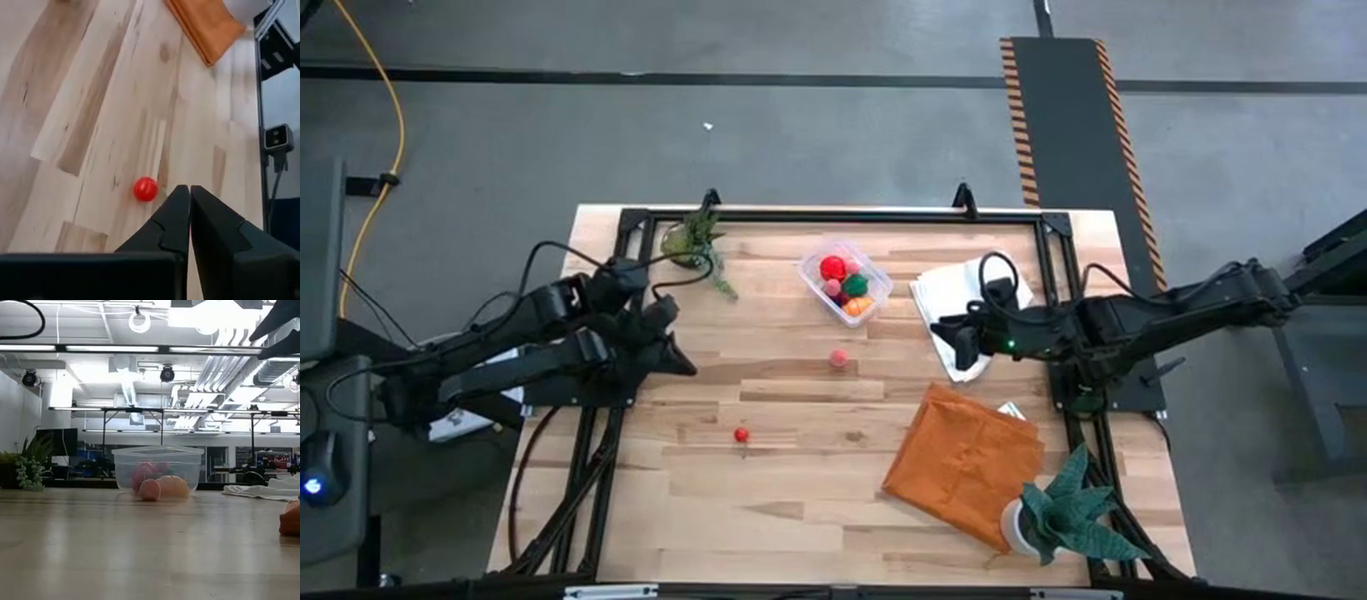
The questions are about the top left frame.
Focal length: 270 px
What's the small red ball near (145, 189)'s width? A rough figure will do. The true width of the small red ball near (145, 189) is 0.03 m.
What depth would a depth sensor at the camera report for the small red ball near (145, 189)? A rough figure will do. By my estimate, the small red ball near (145, 189) is 0.27 m from the camera.
